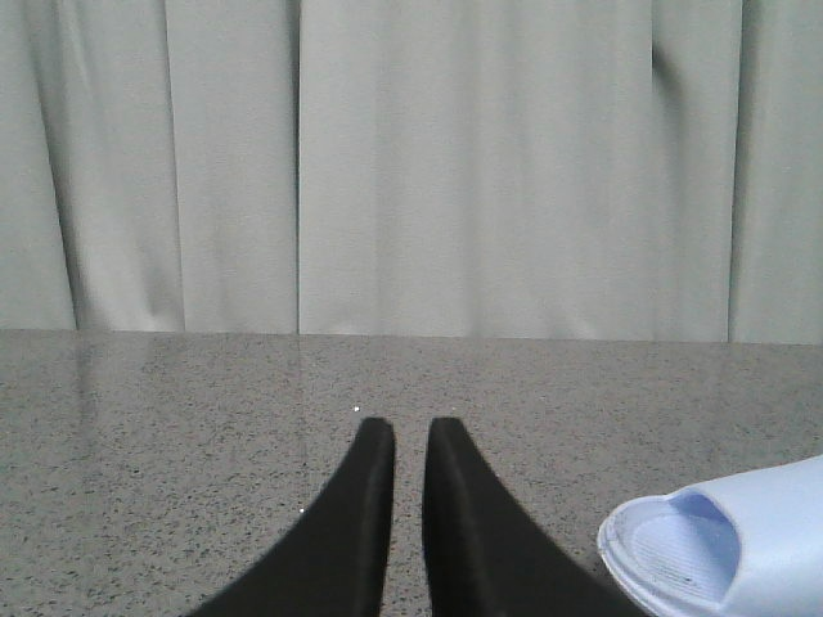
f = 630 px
**Question:** Please give the horizontal and the vertical move that line up the jaws with the slipper @ [720, 546]. I need it in millimeters.
**Answer:** right 132 millimeters and down 127 millimeters

**Question:** How far forward must the end effector still travel before its fingertips come level with the slipper @ [720, 546]? I need it in millimeters.
**Answer:** 114 millimeters

